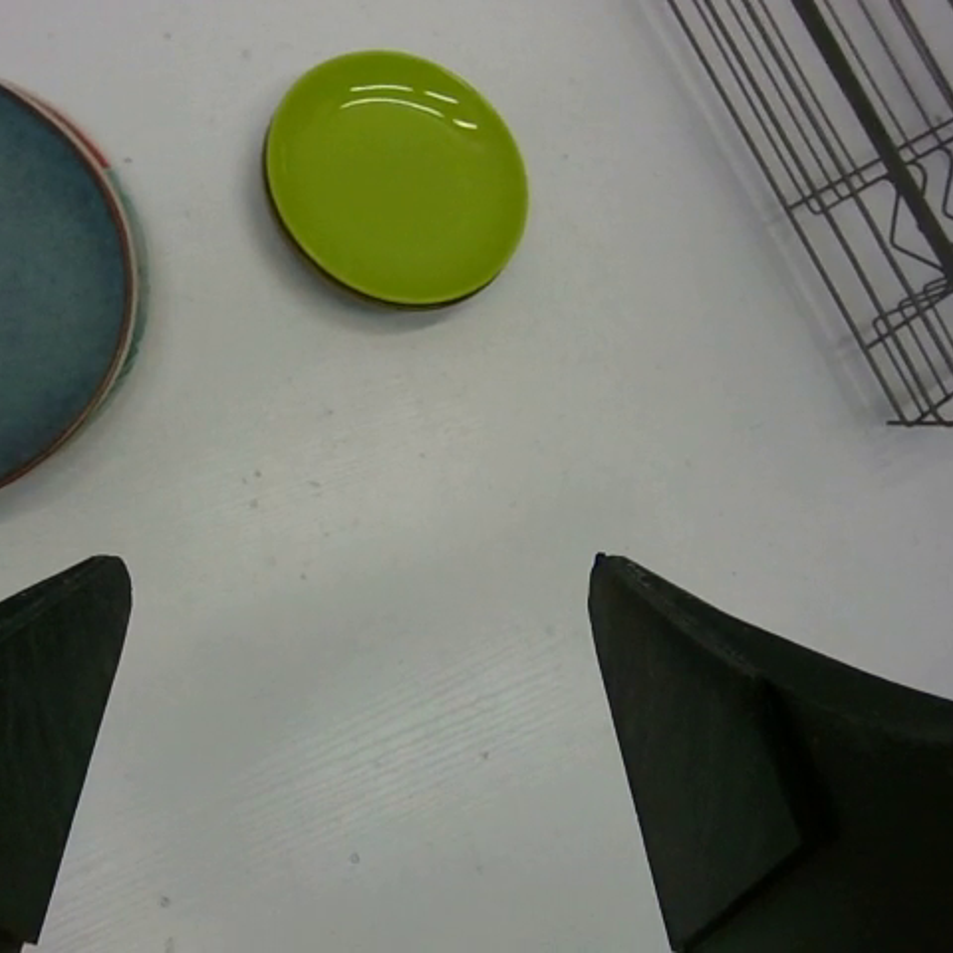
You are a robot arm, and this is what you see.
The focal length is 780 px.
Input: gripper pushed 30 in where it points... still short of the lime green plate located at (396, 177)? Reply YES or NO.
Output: NO
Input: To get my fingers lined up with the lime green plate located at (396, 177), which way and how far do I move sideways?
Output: About 1.1 cm right, I think.
